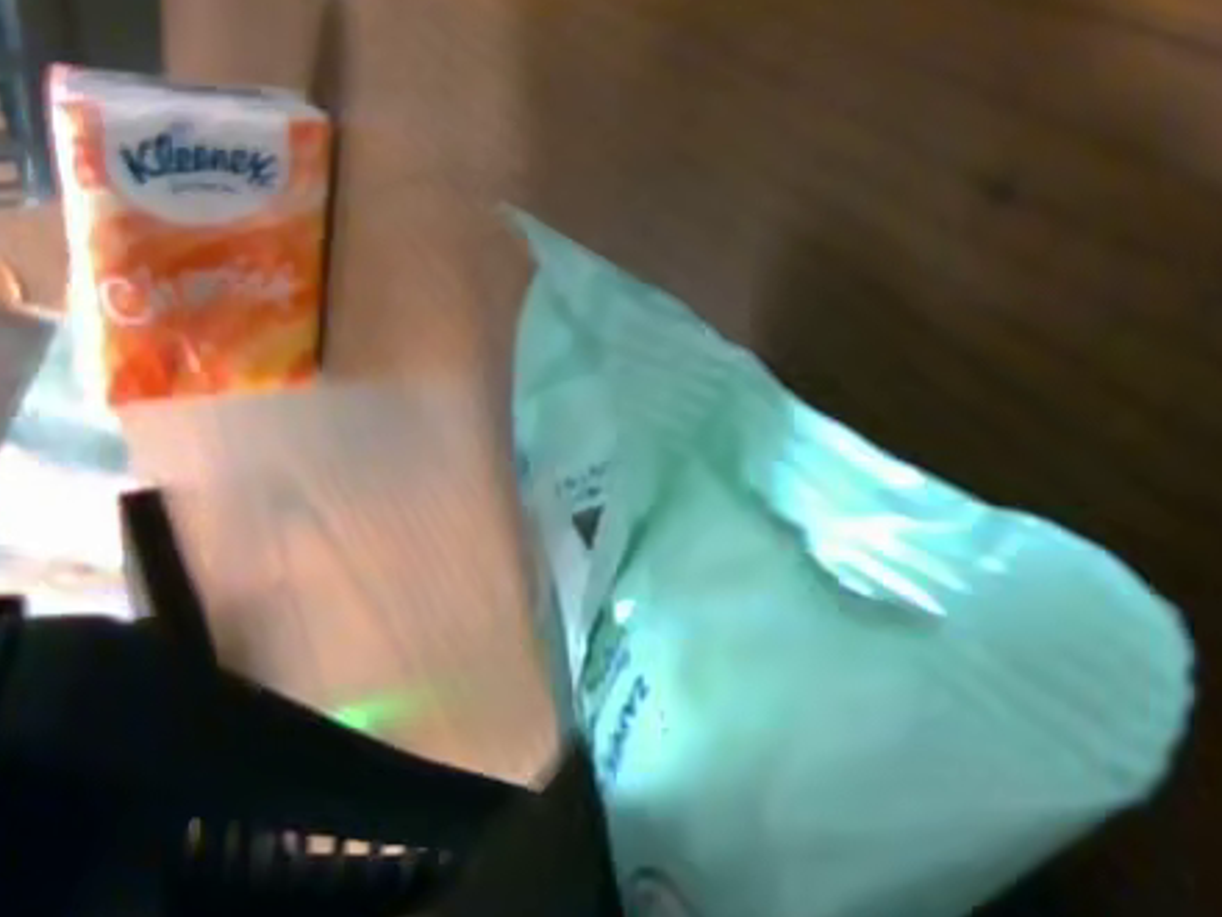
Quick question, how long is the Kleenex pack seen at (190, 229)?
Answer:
I'd say 2.9 inches.
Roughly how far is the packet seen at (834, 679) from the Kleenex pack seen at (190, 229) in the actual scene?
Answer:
The distance is about 7.5 inches.
